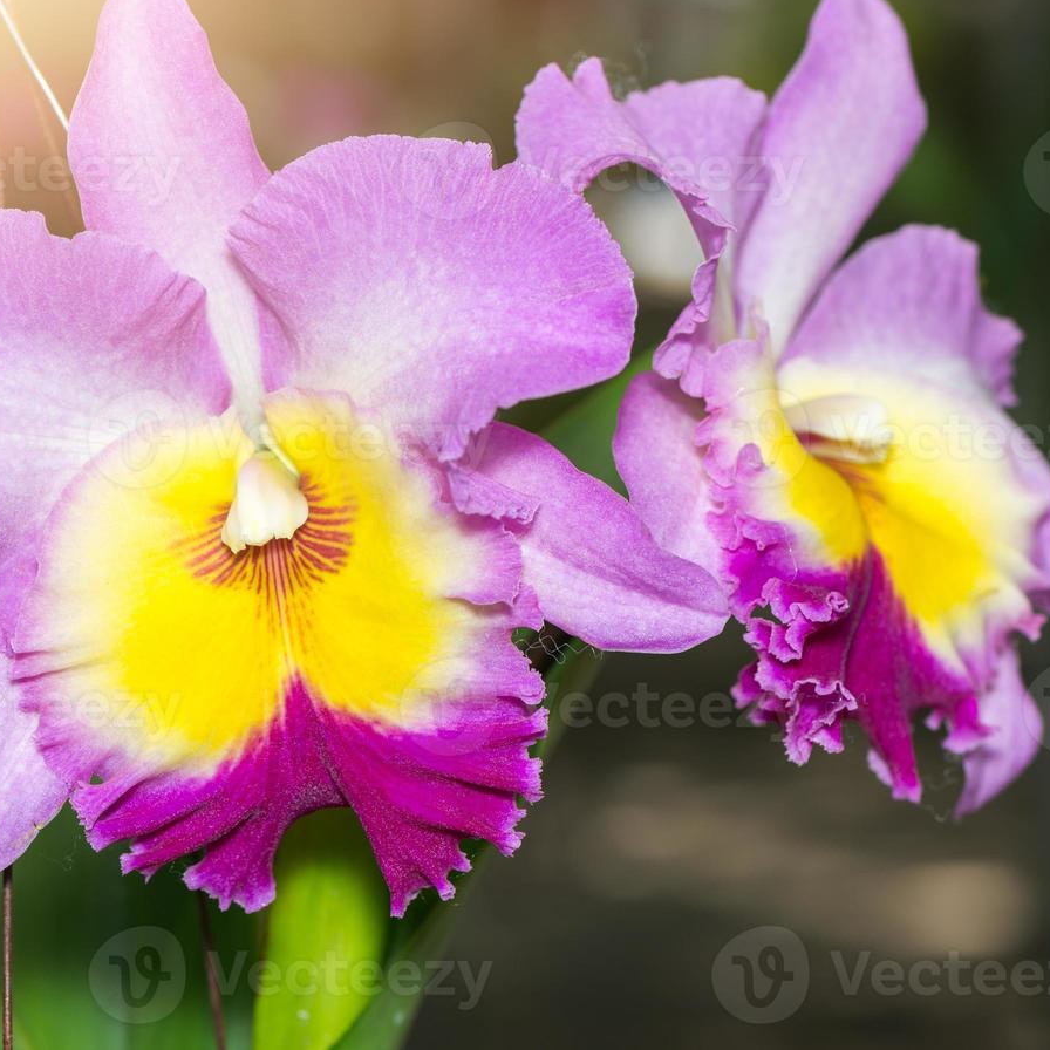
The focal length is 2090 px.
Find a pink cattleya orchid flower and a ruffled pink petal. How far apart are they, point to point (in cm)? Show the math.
Pink cattleya orchid flower: pixel (241, 478), depth ≈ 32.2 cm
Ruffled pink petal: pixel (293, 649), depth ≈ 32.4 cm
Gap across the image ≈ 2.8 cm
Depth gap = 32.4 - 32.2 = 0.2 cm
Total distance = √(gap across the image² + depth gap²) = √(2.8² + 0.2²) = 2.8 cm
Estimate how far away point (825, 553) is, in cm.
34.6
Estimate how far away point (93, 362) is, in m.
0.320
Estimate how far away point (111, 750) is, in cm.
31.7
